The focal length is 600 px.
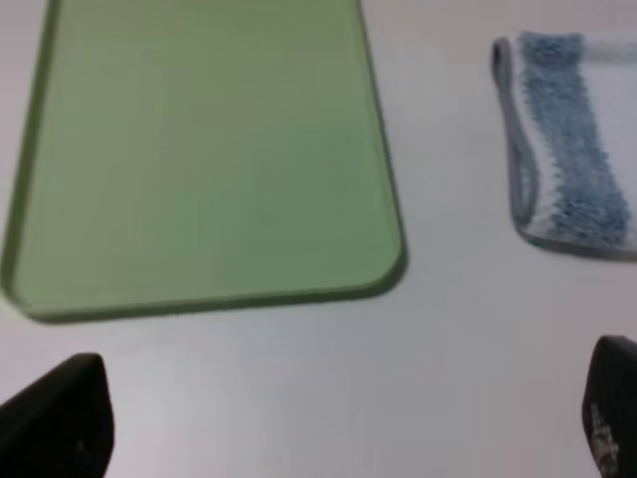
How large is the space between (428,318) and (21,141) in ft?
1.051

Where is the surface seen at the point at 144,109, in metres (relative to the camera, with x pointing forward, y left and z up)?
(0.473, 0.135, 0.099)

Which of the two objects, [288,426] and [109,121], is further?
[109,121]

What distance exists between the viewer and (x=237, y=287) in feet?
1.286

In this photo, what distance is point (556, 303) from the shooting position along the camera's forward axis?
38.1cm

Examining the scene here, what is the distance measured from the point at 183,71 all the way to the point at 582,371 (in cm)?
36.5

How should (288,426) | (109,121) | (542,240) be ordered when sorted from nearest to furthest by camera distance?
(288,426), (542,240), (109,121)

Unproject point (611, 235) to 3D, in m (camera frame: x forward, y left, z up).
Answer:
(0.385, -0.185, 0.001)

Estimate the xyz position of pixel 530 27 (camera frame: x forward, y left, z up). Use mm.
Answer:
(509, -176, 174)

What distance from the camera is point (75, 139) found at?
0.459 m

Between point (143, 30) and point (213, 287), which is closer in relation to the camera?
point (213, 287)

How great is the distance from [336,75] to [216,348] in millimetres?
240

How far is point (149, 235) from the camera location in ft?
1.359

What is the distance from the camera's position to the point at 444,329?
375 millimetres

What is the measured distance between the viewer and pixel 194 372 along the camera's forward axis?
0.365m

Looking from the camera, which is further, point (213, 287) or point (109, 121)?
point (109, 121)

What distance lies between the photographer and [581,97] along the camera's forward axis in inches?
16.96

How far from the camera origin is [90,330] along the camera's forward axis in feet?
1.252

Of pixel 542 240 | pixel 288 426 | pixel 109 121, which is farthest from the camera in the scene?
pixel 109 121

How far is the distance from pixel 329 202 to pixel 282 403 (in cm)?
14.3

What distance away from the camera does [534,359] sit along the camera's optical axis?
14.30 inches

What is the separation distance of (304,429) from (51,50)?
0.376 m

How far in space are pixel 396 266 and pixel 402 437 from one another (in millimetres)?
108
